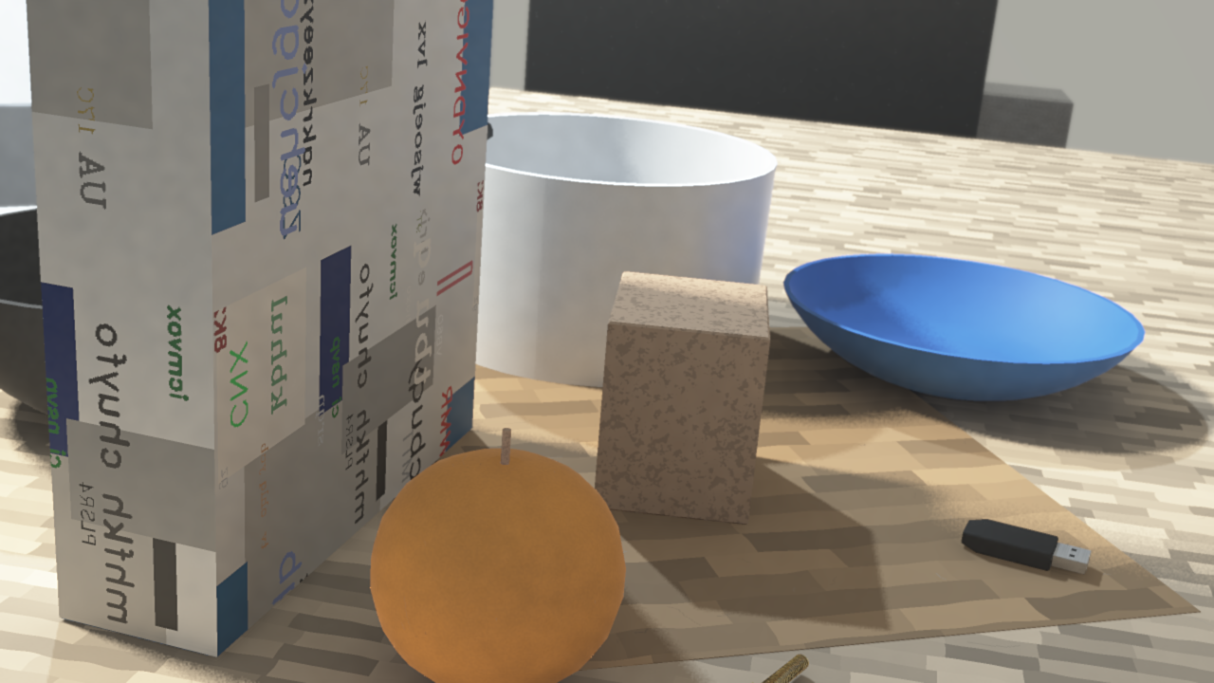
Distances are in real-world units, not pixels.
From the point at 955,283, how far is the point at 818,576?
32.2cm

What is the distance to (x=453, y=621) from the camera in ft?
1.225

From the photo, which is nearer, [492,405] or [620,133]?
[492,405]

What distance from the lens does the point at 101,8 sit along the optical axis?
362 millimetres

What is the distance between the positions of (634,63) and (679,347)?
135.3cm

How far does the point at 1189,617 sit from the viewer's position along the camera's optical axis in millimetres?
484

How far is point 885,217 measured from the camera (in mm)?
1018

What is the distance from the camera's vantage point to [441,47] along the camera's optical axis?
494mm

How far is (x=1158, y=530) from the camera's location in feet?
1.800

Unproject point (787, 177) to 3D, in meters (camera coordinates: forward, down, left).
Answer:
(1.123, -0.129, -0.143)

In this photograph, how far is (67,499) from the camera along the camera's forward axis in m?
0.413

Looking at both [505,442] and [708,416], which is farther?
[708,416]

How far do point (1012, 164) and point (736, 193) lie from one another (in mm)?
682

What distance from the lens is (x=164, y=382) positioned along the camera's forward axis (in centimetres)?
39.0

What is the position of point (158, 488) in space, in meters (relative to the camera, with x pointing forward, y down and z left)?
(0.401, 0.041, 0.127)

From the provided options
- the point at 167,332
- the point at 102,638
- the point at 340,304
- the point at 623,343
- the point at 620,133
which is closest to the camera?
the point at 167,332

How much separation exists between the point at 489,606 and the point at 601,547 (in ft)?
0.120

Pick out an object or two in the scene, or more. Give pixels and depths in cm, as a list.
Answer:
- bowl (961,324): 75.5 cm
- plug (1023,545): 50.9 cm
